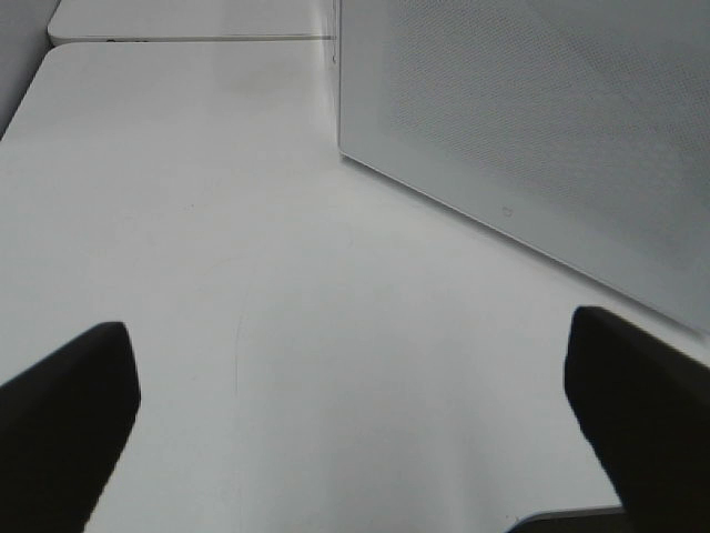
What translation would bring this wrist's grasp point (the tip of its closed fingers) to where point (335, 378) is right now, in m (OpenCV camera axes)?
(-0.012, 0.066, 0.273)

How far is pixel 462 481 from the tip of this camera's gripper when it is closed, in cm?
26.7

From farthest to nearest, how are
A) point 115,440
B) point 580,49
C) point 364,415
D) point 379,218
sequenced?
point 379,218, point 364,415, point 580,49, point 115,440

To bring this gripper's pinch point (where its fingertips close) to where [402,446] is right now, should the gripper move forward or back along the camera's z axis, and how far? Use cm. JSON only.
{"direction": "forward", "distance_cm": 24.2}

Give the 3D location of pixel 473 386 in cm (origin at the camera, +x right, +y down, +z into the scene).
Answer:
(8.6, 10.3, 39.2)

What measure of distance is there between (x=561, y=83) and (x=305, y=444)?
0.936 ft

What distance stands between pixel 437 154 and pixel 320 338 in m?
0.176

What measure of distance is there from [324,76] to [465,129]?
282 millimetres

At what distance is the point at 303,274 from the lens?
17.87 inches

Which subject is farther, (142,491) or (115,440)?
(142,491)

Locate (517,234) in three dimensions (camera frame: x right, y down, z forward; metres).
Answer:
(0.139, -0.006, 0.463)

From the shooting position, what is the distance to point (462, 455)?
360 mm

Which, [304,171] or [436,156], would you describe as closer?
[436,156]

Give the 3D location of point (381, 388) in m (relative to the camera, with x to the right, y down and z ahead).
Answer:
(0.020, 0.104, 0.389)

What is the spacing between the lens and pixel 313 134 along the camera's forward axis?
575 millimetres

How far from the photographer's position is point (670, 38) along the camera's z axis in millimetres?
298

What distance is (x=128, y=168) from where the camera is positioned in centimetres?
53.4

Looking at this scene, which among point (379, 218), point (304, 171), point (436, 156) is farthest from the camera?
point (304, 171)

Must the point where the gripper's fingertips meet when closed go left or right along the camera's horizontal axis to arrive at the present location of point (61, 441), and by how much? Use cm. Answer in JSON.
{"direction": "left", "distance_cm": 4.9}

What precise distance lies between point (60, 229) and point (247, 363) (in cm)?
21.9

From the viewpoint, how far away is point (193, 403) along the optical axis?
0.378 metres

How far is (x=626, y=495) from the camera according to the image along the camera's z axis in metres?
0.103

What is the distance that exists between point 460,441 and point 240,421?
14.8 centimetres

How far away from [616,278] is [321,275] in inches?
9.20

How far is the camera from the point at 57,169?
530mm

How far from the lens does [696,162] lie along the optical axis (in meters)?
0.330

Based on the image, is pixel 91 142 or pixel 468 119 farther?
pixel 91 142
